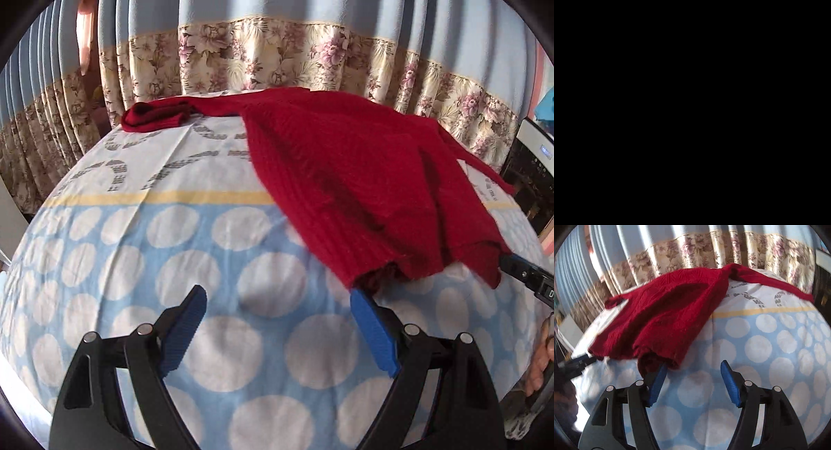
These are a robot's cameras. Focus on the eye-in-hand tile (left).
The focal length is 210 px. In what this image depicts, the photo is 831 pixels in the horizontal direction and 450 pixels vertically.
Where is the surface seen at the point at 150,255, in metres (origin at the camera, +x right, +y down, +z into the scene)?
(-0.100, 0.022, 0.146)

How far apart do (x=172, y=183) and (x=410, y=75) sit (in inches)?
31.71

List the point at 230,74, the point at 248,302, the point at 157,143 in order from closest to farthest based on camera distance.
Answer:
the point at 248,302, the point at 157,143, the point at 230,74

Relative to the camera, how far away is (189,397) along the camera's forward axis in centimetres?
8.5

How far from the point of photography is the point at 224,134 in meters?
0.29

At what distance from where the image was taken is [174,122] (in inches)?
12.16

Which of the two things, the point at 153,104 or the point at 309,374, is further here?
the point at 153,104

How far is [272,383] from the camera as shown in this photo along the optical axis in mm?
98

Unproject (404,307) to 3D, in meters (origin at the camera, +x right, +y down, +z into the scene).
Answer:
(0.095, 0.060, 0.131)

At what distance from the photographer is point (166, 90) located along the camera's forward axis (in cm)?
62.2

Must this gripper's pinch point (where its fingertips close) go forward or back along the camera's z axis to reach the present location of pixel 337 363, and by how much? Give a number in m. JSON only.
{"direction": "back", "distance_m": 0.024}

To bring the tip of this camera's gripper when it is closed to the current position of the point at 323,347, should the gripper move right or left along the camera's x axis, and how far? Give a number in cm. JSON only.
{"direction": "right", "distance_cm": 2.8}

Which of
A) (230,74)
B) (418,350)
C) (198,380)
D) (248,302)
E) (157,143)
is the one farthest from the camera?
(230,74)

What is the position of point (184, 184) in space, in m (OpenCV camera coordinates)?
(-0.098, -0.046, 0.207)

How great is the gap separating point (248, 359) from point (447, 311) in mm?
162

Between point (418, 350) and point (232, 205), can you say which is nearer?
point (418, 350)

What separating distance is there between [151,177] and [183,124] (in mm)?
163

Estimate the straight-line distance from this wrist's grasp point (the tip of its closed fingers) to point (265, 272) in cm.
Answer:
1.9

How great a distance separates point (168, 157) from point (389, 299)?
292 millimetres

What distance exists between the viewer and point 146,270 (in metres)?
0.14

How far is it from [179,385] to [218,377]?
0.98 inches

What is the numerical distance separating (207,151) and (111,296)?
206 millimetres

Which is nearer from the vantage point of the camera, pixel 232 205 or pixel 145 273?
pixel 145 273

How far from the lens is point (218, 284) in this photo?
0.452 feet

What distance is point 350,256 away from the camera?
12.7 cm

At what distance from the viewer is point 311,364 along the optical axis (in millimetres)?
107

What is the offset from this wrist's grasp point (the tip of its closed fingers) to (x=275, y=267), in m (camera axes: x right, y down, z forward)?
(-0.001, -0.007, 0.021)
